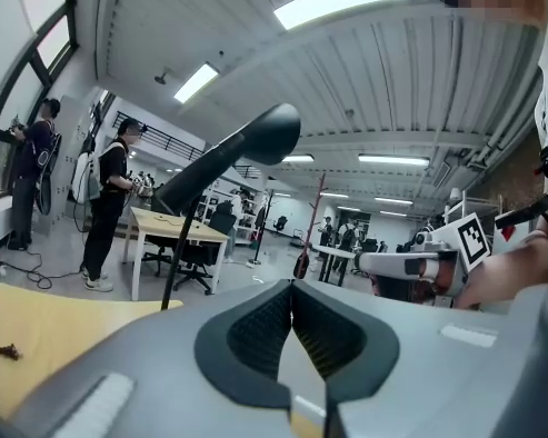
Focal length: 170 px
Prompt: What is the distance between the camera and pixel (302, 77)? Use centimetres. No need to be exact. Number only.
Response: 162

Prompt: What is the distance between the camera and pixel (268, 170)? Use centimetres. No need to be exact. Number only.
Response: 476

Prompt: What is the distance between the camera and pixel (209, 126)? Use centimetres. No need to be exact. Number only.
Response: 352

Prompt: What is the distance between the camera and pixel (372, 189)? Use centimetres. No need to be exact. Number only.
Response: 421

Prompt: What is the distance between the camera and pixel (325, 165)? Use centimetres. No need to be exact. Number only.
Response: 415

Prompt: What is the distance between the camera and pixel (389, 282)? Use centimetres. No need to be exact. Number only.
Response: 20

